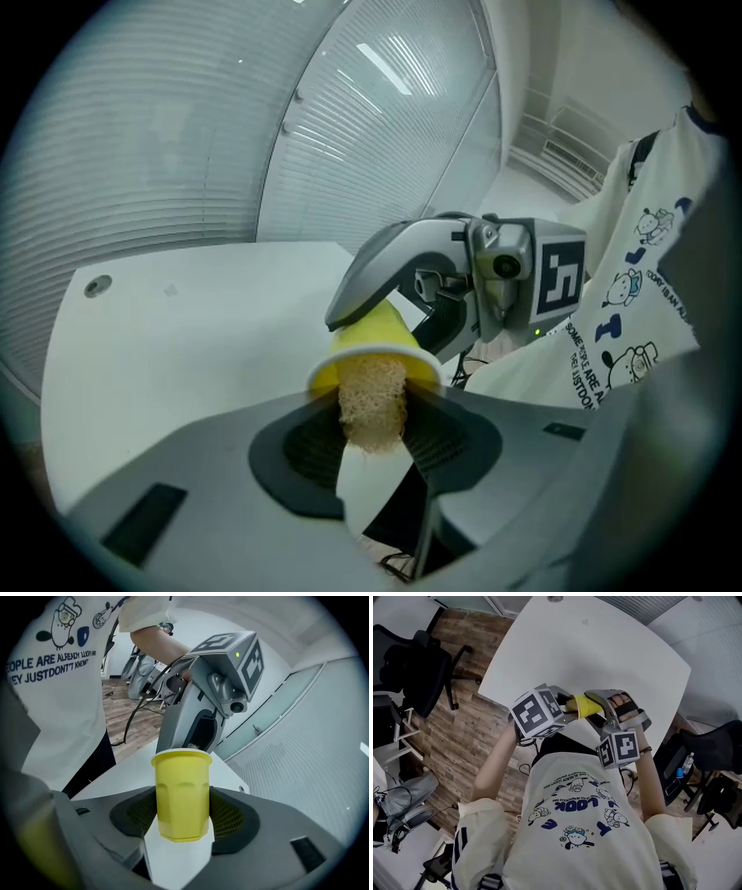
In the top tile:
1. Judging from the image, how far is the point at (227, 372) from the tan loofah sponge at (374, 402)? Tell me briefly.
Estimated: 21.5 cm.
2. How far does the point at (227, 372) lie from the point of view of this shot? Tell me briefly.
I'd estimate 17.6 cm.
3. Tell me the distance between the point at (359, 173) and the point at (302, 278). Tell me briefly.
That's roughly 51.0 cm.
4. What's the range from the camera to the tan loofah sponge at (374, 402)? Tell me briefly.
7.5 cm, roughly.
